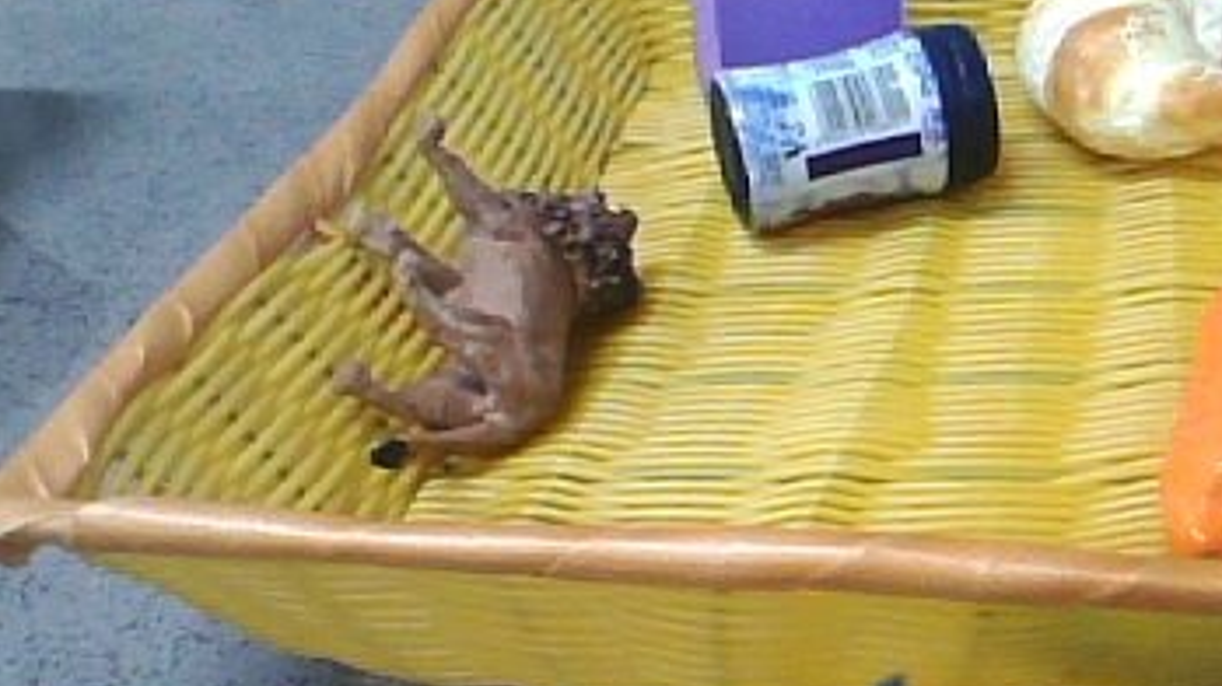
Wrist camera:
In image terms, the vertical direction the bottle must move to reach the yellow basket at (856, 456) is down.
In order to be centred horizontally, the bottle would have to be shifted to the left.
